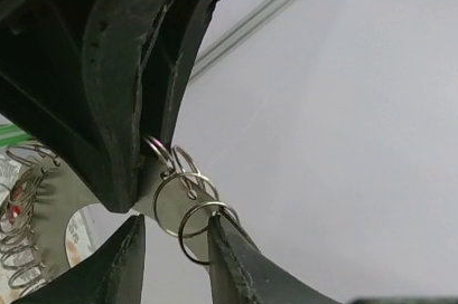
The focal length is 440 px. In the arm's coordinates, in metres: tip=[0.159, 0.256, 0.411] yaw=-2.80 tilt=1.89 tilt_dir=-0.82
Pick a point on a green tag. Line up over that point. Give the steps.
Green tag: at (2, 135)
Going straight down, the gripper lands at: (177, 223)
Gap right in the image: about -0.061 m
Gap up in the image: about 0.027 m
Image right, in the arm's axes = (cos(yaw), sin(yaw)) = (cos(-2.80), sin(-2.80)) = (-0.942, -0.335)
Image up, in the arm's axes = (-sin(yaw), cos(yaw)) = (0.335, -0.942)
Move = gap right * image right + gap up * image up = -0.061 * (-0.942, -0.335) + 0.027 * (0.335, -0.942) = (0.067, -0.005) m
Target = tip + move = (0.159, 0.256) + (0.067, -0.005) = (0.226, 0.251) m
Length of the move = sqrt(0.067^2 + (-0.005)^2) = 0.067 m
Lined up already (within 0.02 m)? 0.067 >= 0.02, so no
